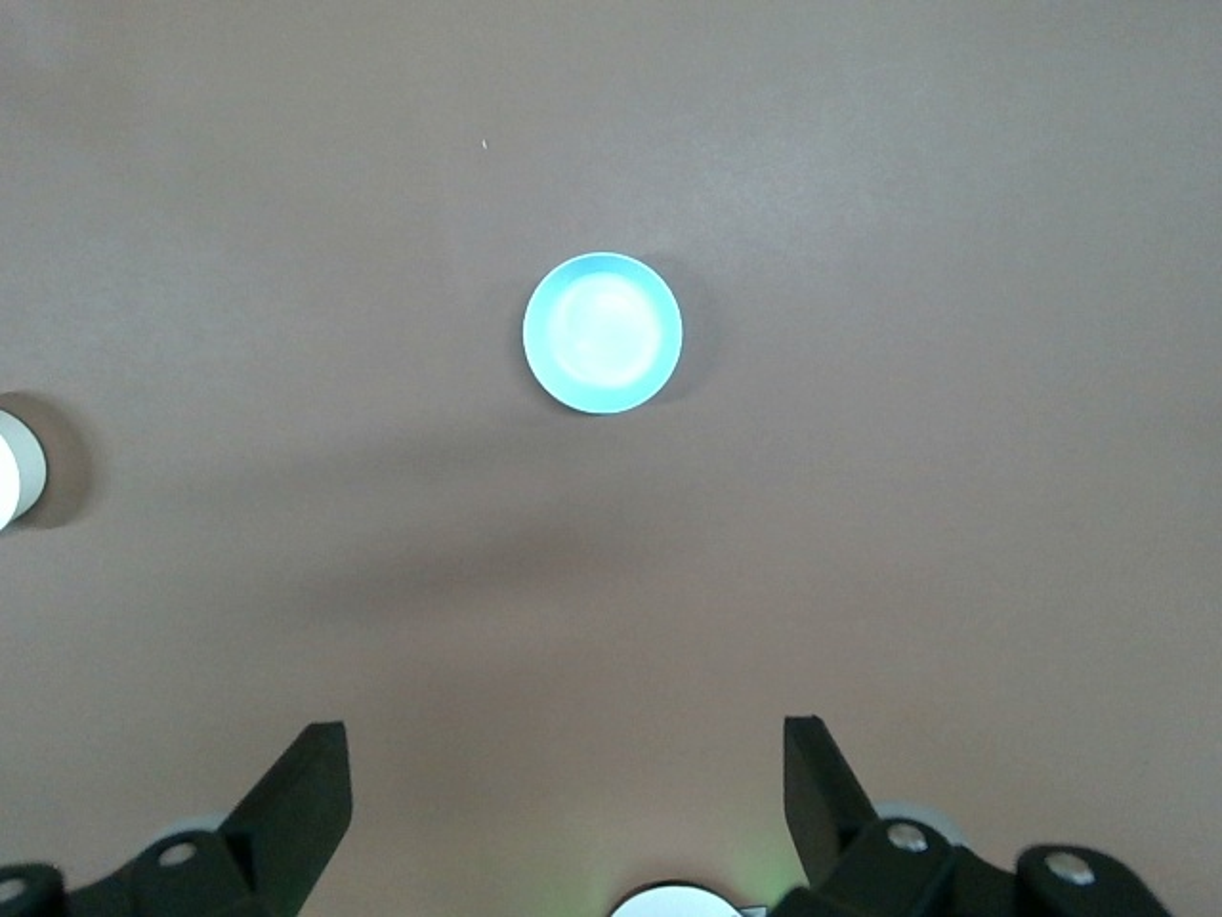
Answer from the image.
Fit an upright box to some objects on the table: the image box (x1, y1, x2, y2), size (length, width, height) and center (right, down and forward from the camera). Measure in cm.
light blue bowl: [523, 252, 682, 415], [12.0, 11.8, 2.8], [-0.6, -9.8, 58.4] cm

